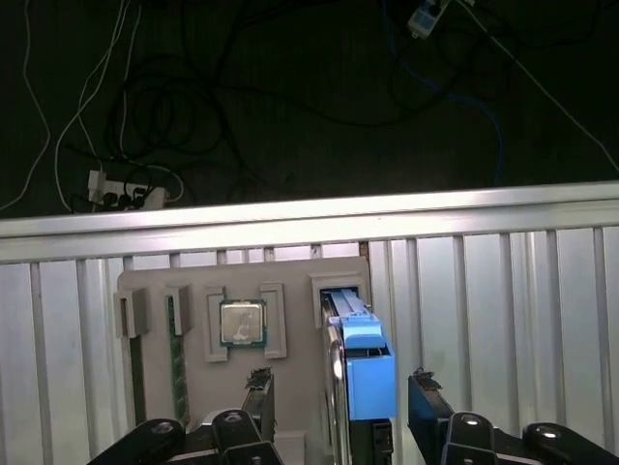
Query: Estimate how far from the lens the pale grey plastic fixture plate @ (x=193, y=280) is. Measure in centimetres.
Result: 31.0
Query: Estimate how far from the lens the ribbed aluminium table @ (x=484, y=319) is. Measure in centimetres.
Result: 31.9
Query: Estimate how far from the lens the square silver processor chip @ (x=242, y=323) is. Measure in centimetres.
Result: 29.9
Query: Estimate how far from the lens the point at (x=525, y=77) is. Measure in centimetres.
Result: 112.9
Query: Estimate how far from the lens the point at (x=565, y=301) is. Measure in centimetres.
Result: 31.9
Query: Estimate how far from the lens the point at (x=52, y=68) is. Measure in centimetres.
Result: 114.6
